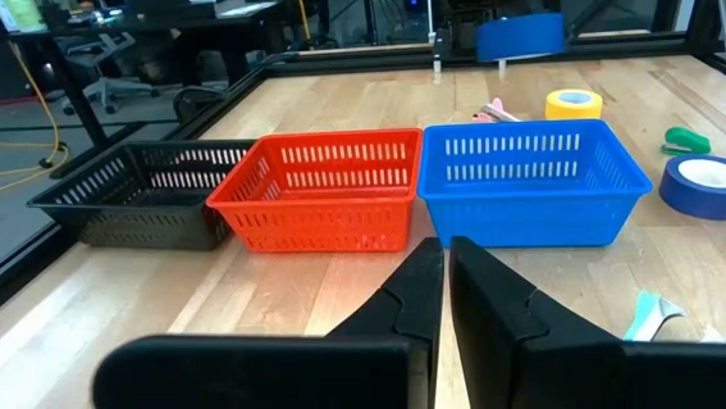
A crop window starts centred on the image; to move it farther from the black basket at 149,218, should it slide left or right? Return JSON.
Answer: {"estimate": "right"}
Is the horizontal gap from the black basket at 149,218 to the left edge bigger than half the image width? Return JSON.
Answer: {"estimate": "no"}
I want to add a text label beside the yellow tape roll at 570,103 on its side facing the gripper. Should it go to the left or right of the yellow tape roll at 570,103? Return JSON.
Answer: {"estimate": "left"}
